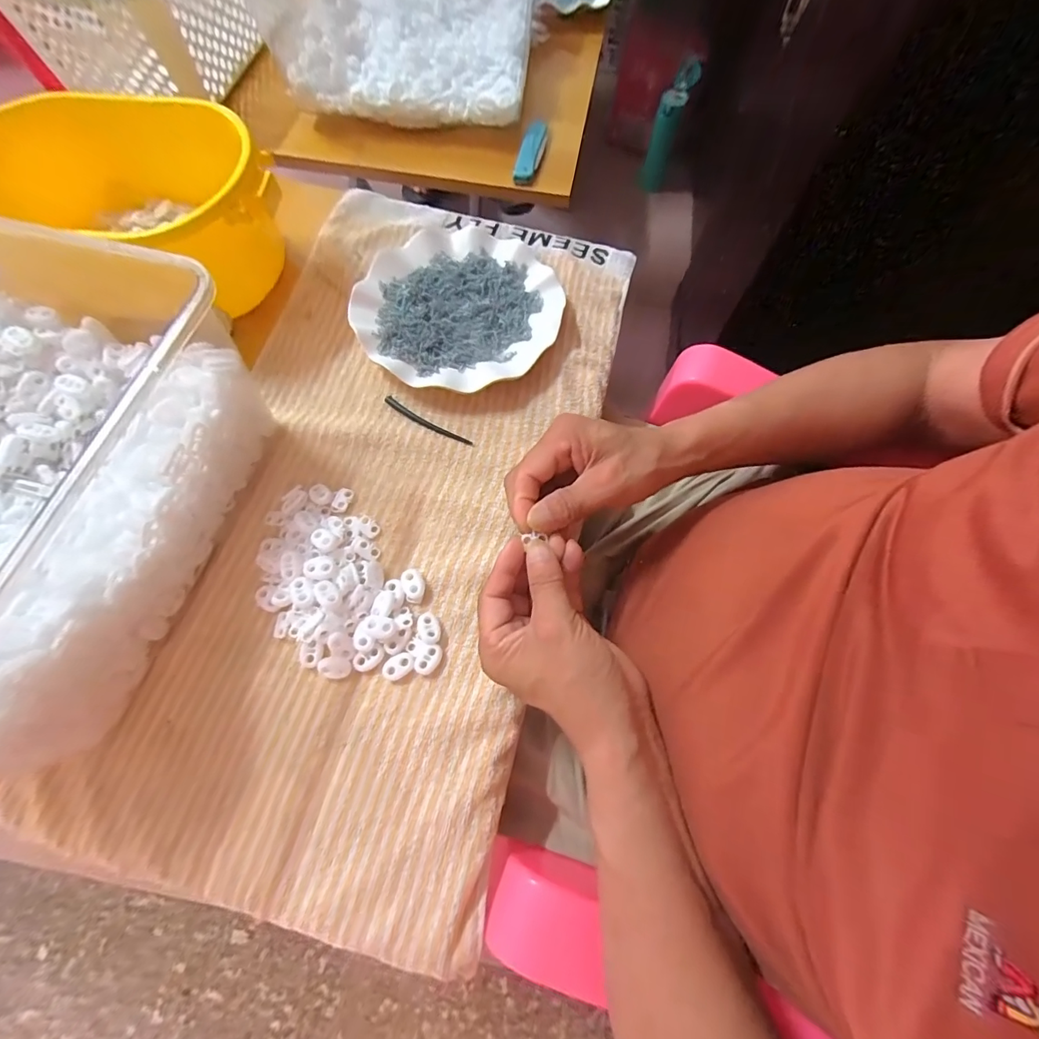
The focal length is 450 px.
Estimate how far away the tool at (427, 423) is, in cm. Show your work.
Edges: (384, 398), (468, 446)
True size parallel to the image plane ~ 8.3 cm
Apparent size = sqrt((468 - 384)**2 + (446 - 398)**2) = 97 px
Depth = focal length * true size / apparent size = 450 * 8.3 / 97 = 38.5 cm
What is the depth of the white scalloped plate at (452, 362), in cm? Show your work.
Edges: (348, 305), (566, 305)
True size parallel to the image plane ~ 20.0 cm
Apparent size = 566 - 348 = 218 px
Depth = focal length * true size / apparent size = 450 * 20.0 / 218 = 41.3 cm
